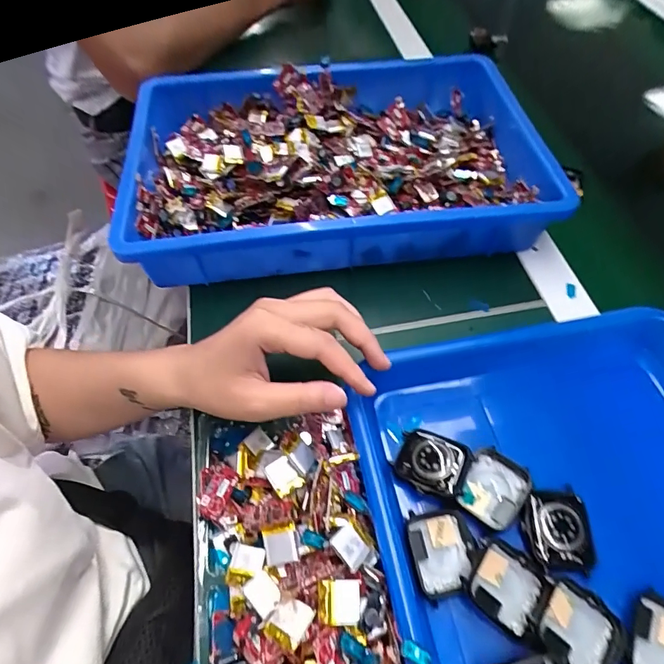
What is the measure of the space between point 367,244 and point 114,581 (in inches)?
13.26

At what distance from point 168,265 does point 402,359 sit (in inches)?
7.80

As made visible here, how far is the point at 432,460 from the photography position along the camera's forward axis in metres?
0.261

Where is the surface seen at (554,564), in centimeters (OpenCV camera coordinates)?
(12.3, 12.8, 24.0)

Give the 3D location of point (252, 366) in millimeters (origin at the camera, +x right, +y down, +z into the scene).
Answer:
(-47, 20, 258)

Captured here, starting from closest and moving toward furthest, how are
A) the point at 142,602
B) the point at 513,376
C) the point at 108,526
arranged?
the point at 513,376 → the point at 142,602 → the point at 108,526

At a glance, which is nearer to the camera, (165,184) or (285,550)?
(285,550)

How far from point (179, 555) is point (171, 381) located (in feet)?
0.677

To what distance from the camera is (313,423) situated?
0.947 ft

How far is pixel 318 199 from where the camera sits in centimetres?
39.1

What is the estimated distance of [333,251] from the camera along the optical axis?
0.354 meters

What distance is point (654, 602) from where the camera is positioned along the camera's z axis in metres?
0.229

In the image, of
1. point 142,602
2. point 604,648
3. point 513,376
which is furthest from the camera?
point 142,602

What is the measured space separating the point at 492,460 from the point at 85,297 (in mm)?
706

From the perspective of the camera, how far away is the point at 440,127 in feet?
1.548

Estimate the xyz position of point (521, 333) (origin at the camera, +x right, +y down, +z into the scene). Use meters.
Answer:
(0.130, 0.001, 0.297)

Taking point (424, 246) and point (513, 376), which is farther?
point (424, 246)

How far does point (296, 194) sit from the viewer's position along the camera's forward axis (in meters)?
0.400

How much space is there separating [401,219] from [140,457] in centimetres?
38.2

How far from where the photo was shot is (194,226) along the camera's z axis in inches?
15.64

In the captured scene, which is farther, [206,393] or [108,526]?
[108,526]

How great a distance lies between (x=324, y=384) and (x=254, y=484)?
80mm

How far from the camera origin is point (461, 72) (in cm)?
46.5
